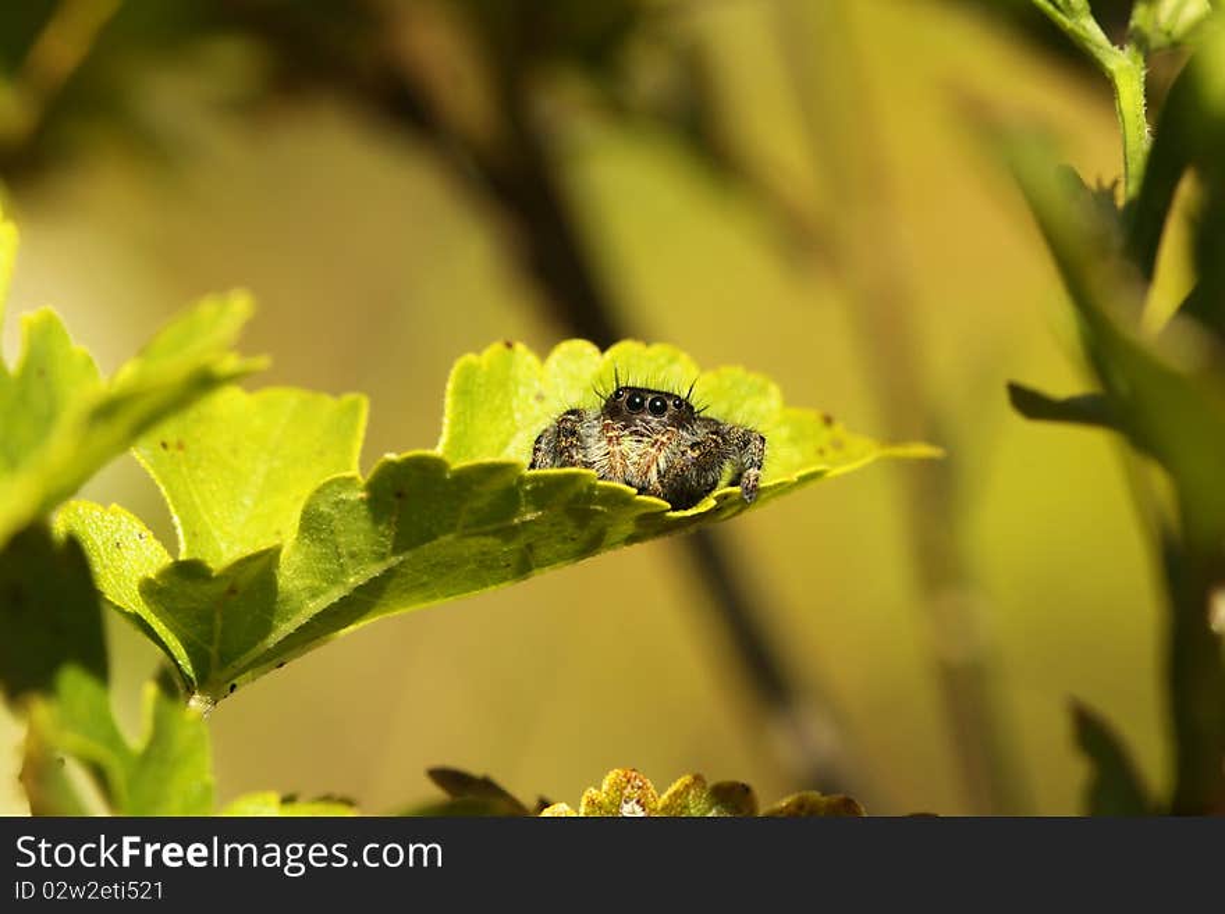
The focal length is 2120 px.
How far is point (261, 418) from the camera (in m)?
0.09
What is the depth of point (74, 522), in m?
0.08
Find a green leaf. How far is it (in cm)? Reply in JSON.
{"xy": [408, 501], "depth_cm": 7.8}
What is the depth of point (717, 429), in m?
0.09
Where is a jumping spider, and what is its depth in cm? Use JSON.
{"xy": [654, 445], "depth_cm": 9.1}
